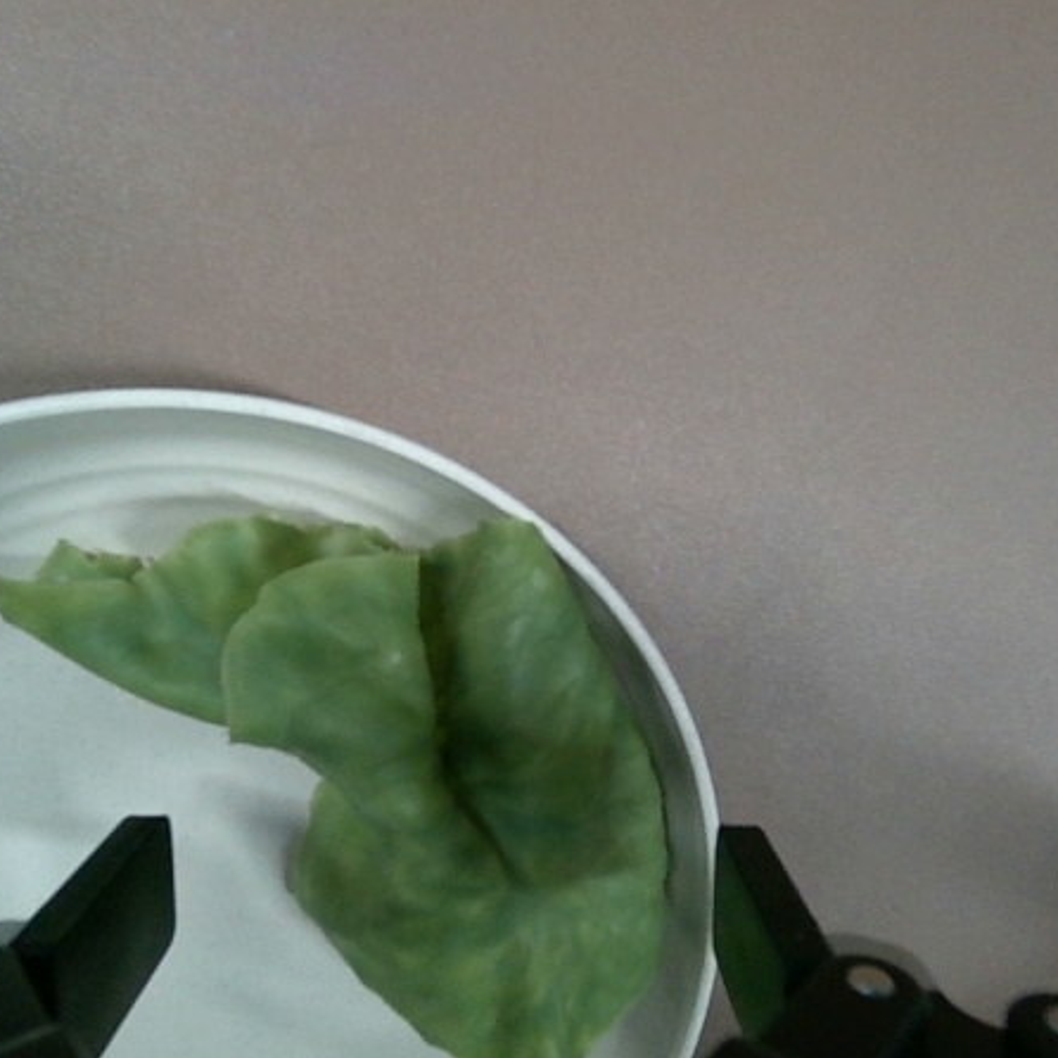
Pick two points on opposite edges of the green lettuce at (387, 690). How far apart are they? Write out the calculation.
Actual span ~ 11.3 cm
Endpoints: (224, 524), (654, 963)
Apparent span = sqrt((654 - 224)**2 + (963 - 524)**2) = 615 px
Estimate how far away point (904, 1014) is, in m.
0.10
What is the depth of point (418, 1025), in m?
0.16
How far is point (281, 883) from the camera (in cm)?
17.6
